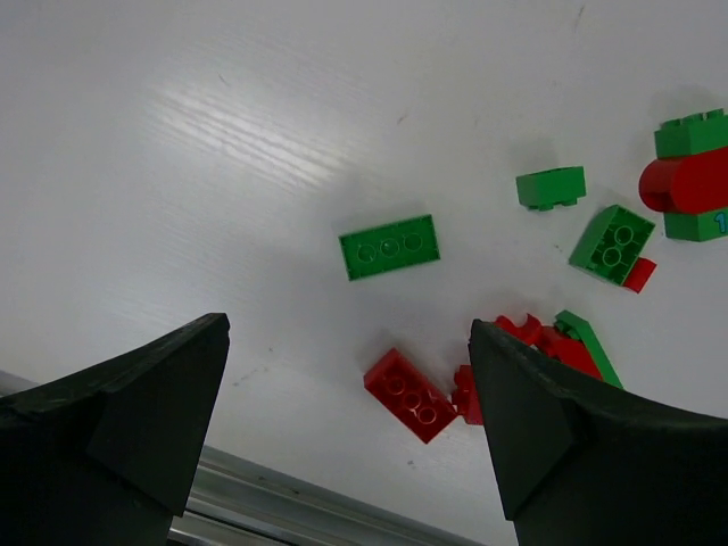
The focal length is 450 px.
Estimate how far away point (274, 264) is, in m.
0.31
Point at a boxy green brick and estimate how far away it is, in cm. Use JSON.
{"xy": [706, 226], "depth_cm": 28.8}
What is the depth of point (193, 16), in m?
0.28
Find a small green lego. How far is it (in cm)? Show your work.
Location: (544, 190)
Edges: (548, 171), (554, 203)
Span in pixels = √((554 − 548)² + (203 − 171)²) = 33 px
True span ≈ 2.1 cm
Depth = focal length × true span / span in pixels = 450 × 2.1 / 33 = 28.6 cm
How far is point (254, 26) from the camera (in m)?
0.28
